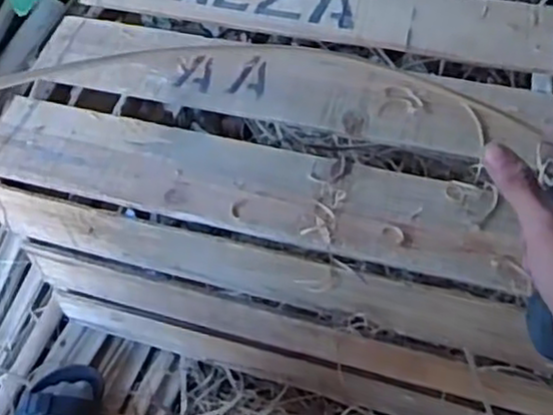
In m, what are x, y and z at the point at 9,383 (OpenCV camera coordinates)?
(-0.338, 0.220, 0.889)

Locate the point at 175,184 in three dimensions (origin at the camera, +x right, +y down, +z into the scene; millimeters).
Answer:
(-94, -21, 647)

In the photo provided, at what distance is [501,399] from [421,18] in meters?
0.381

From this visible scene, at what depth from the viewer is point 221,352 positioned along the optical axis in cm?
87.5

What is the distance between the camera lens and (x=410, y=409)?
2.812ft

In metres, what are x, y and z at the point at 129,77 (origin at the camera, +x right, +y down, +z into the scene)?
(-0.153, -0.135, 0.715)

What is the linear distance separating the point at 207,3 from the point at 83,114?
0.642ft

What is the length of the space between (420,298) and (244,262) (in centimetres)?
15.5

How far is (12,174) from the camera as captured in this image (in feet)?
2.160

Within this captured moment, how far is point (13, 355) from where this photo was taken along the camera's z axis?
3.034ft

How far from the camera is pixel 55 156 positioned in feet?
2.189

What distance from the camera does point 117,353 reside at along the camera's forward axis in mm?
948

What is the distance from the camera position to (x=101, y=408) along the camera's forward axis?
2.968ft

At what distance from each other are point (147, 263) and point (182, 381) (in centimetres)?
27.0

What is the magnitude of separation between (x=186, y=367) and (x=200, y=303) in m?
0.209

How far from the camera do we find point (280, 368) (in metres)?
0.854

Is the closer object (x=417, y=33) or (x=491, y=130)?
(x=491, y=130)

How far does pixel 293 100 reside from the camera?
0.686 metres

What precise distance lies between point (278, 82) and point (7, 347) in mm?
531
